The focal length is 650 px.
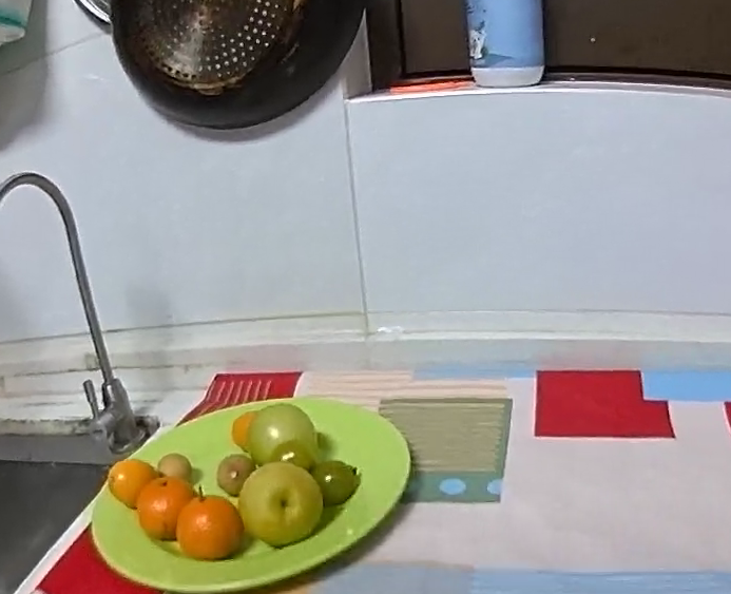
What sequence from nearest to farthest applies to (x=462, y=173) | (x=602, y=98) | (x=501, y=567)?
(x=501, y=567) → (x=602, y=98) → (x=462, y=173)

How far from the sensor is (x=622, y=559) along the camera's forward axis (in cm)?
31.5

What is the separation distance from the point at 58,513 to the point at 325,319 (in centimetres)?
29.0

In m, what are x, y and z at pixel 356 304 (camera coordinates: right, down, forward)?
(-0.008, 0.006, 0.576)

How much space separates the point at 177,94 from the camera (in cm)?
51.7

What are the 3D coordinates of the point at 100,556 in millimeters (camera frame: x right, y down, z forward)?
(-174, 153, 366)

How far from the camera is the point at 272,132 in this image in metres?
0.54

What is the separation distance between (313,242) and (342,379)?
0.12 m

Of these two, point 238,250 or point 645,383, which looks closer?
point 645,383

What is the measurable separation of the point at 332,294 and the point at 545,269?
0.19 m

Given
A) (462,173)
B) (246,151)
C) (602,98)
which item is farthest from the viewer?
(246,151)

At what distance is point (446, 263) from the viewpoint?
54.3 cm

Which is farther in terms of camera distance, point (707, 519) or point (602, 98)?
point (602, 98)

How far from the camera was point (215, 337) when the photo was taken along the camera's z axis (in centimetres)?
61.7

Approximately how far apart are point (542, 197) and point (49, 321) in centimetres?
52.9

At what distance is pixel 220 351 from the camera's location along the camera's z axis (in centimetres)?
60.9

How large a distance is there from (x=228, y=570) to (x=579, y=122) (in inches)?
15.82

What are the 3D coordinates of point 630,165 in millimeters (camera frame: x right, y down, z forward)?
(201, -111, 477)

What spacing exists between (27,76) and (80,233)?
180 millimetres

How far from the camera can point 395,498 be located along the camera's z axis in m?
0.37

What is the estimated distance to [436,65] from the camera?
558mm

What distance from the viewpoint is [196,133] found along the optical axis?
0.56 m
